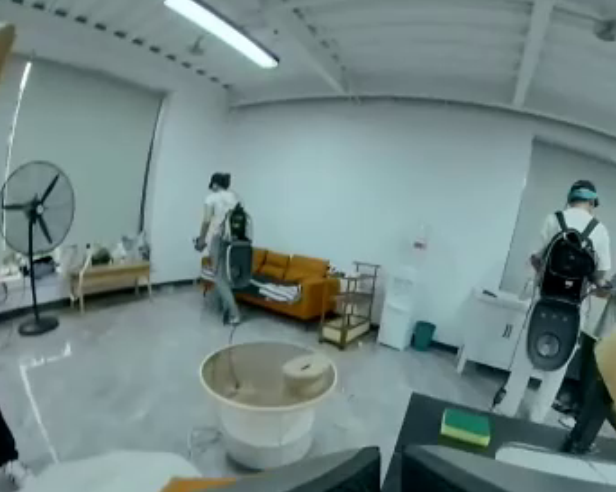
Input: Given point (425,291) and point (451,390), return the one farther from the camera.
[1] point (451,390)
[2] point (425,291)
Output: 2
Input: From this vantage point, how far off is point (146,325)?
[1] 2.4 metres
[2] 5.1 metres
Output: 1
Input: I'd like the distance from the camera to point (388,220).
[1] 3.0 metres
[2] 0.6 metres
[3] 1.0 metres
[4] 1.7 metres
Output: 1
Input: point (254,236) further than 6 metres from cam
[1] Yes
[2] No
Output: 2
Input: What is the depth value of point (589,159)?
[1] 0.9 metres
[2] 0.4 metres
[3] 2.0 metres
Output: 3
